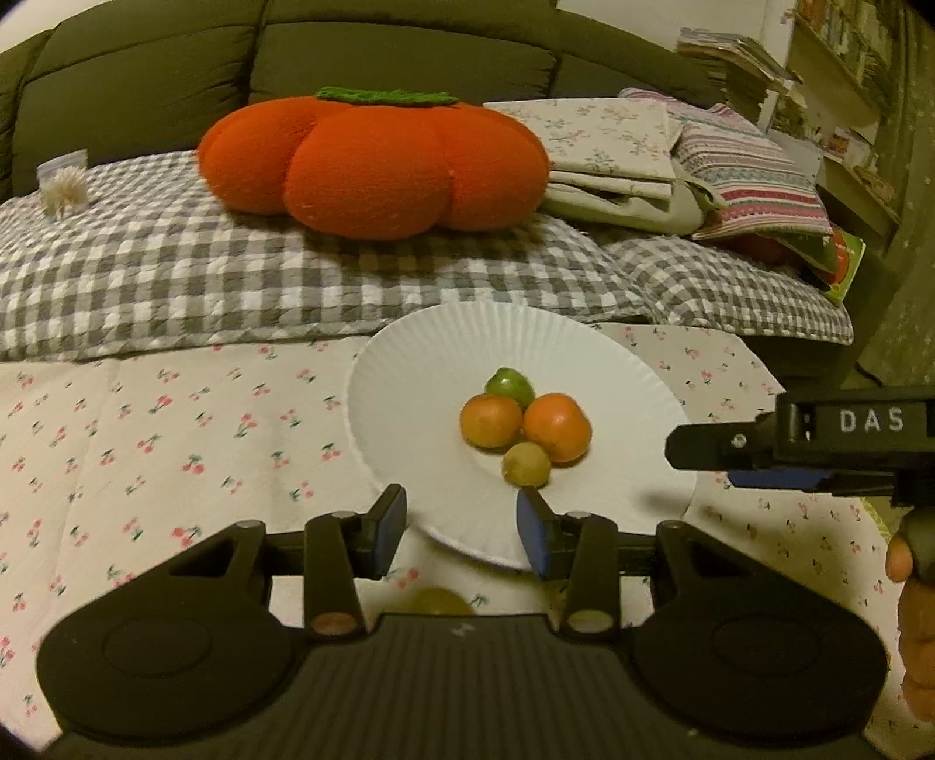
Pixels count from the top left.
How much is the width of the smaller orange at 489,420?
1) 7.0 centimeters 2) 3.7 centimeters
2
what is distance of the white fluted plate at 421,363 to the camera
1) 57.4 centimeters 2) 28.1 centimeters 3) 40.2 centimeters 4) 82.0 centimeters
2
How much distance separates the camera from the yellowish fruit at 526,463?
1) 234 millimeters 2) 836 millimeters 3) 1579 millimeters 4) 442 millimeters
1
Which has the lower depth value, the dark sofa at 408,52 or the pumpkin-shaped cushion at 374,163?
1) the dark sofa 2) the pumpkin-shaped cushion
2
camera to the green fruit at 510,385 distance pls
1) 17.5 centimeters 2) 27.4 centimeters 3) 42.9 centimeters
2
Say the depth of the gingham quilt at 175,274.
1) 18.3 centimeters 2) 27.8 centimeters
2
